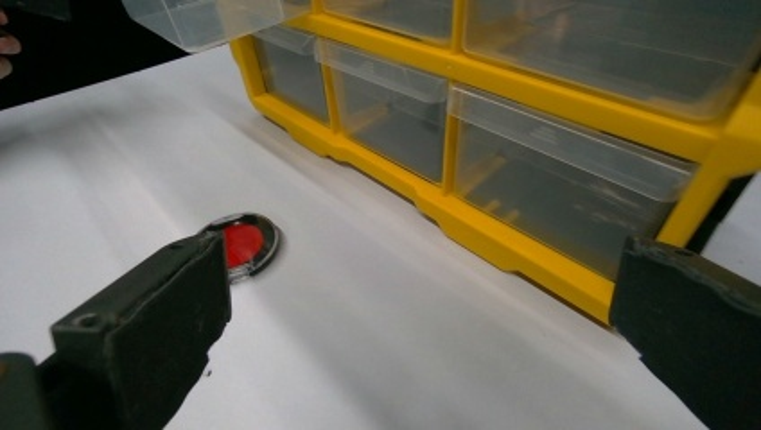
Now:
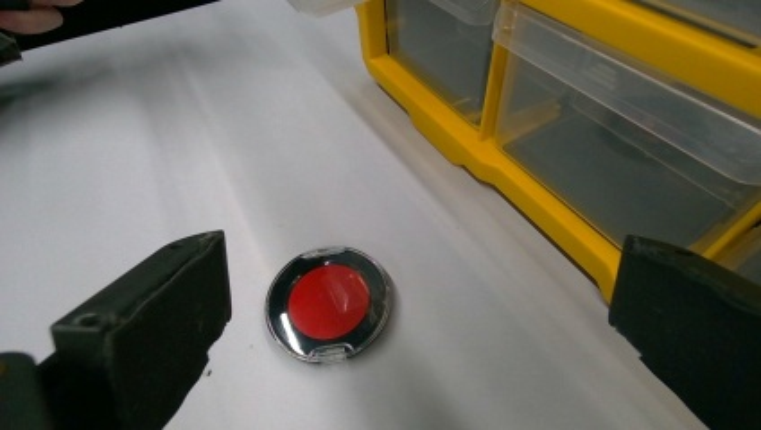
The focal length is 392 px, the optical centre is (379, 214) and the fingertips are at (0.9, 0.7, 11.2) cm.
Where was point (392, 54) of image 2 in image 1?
[270, 93]
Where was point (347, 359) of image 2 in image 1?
[250, 275]
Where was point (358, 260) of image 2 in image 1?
[254, 220]
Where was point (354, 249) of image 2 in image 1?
[250, 214]
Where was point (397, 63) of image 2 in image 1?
[275, 98]
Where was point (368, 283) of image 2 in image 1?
[263, 232]
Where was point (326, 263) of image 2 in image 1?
[231, 225]
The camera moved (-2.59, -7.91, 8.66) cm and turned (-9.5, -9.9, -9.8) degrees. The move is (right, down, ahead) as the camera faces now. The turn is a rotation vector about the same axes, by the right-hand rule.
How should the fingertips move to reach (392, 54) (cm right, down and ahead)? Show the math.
Same point in image 1: (270, 93)
Lens distortion: small
Corrected for the turn = (270, 93) rotated by (9.5, 9.9, 9.8) degrees = (364, 10)
Shift in y = 10 - 54 = -44 px
Pixels from centre = 10 - 214 = -204 px
Depth = (focal length × move down - pixels from centre × move ahead) / shift = (392 × (-7.91) - (-204) × 8.66) / (-44) = (-3100.72 - (-1766.64)) / (-44) = -1334.08 / (-44) = 30.3 cm
Right of the camera = (x - centre x) × depth / focal length = (392 - 379) × 30.3 / 392 = 1.0 cm
Down from the camera = (y - centre y) × depth / focal length = (54 - 214) × 30.3 / 392 = -12.4 cm
From the fingertips = (right, down, depth) - fingertips = (1.0, -12.4, 30.3) - (0.9, 0.7, 11.2) = (0.1, -13.1, 19.1) cm
Would closing now pinch that exact spot? no
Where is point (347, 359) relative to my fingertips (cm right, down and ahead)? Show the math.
Same point in image 1: (250, 275)
Lens distortion: small
Corrected for the turn = (250, 275) rotated by (9.5, 9.9, 9.8) degrees = (320, 192)
Shift in y = 192 - 359 = -167 px
Pixels from centre = 192 - 214 = -22 px
Depth = (focal length × move down - pixels from centre × move ahead) / shift = (392 × (-7.91) - (-22) × 8.66) / (-167) = (-3100.72 - (-190.52)) / (-167) = -2910.2 / (-167) = 17.4 cm
Right of the camera = (x - centre x) × depth / focal length = (347 - 379) × 17.4 / 392 = -1.4 cm
Down from the camera = (y - centre y) × depth / focal length = (359 - 214) × 17.4 / 392 = 6.4 cm
From the fingertips = (right, down, depth) - fingertips = (-1.4, 6.4, 17.4) - (0.9, 0.7, 11.2) = (-2.3, 5.7, 6.2) cm
Would closing now pinch that exact spot? no
